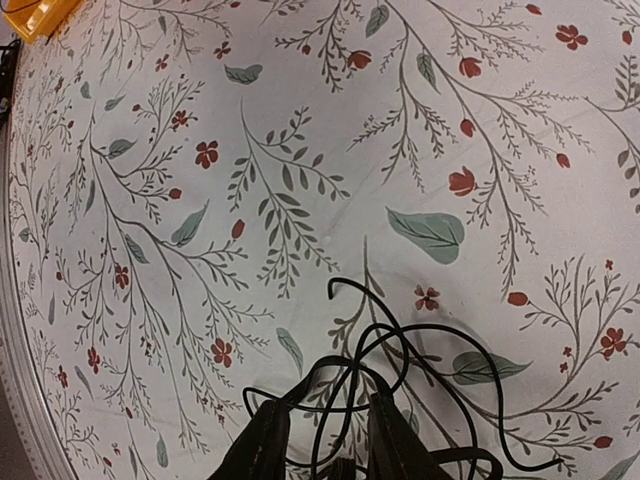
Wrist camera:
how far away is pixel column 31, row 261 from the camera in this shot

Roughly 0.242 m.

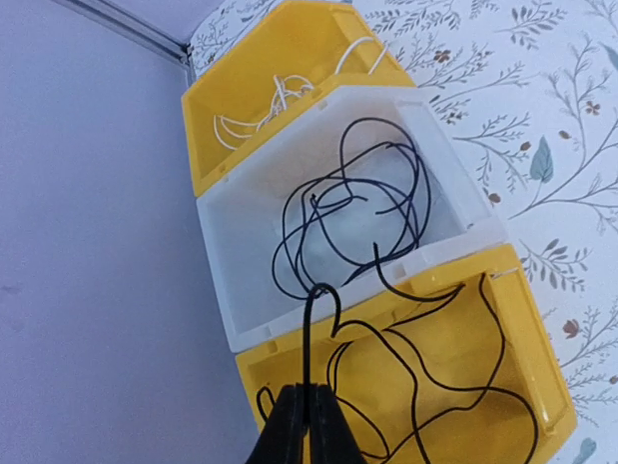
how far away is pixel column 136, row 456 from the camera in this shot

Roughly 0.218 m.

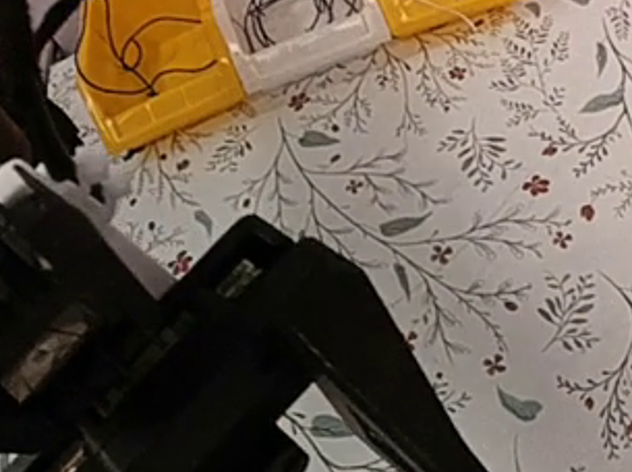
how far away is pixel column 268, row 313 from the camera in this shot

Roughly 0.147 m.

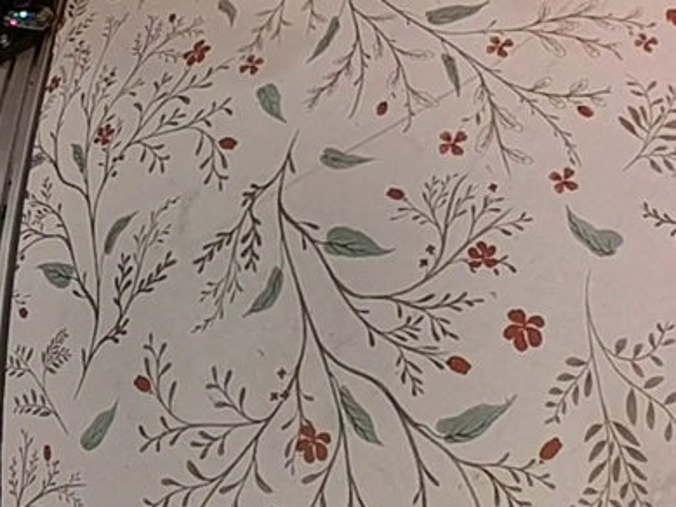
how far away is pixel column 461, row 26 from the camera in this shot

Roughly 0.293 m.

